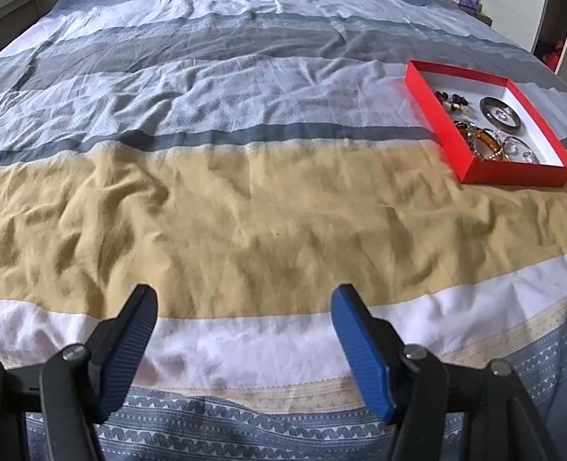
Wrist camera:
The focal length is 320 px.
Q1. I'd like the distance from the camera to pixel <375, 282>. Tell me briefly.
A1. It's about 22 centimetres away.

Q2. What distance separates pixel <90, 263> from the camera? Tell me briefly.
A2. I'd say 21 centimetres.

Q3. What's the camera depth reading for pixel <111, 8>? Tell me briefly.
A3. 68 centimetres.

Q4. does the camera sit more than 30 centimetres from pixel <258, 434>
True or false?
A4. false

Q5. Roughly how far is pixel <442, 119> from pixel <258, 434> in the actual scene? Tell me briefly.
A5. The distance is about 35 centimetres.

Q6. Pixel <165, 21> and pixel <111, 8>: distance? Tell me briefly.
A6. Looks like 36 centimetres.

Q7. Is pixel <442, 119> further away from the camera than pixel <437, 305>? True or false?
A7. true

